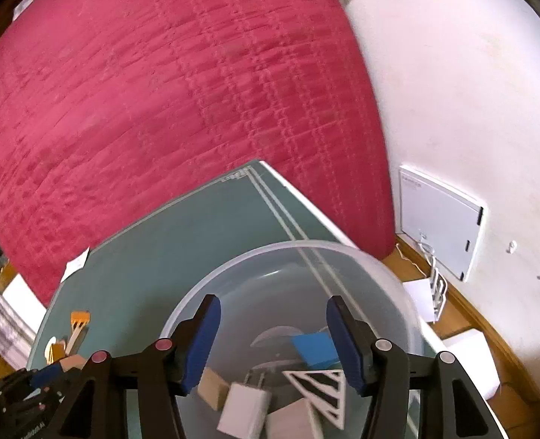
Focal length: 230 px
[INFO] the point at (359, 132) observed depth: 74.9 cm
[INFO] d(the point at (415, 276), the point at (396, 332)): 97.1 cm
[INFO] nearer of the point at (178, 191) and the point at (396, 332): The point at (396, 332)
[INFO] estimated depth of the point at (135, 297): 31.5 cm
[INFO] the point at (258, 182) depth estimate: 51.0 cm
